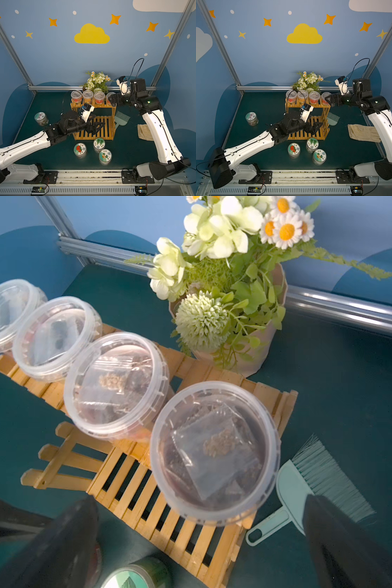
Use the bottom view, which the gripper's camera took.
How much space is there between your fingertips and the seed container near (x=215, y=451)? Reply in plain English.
About 0.036 meters straight-line.
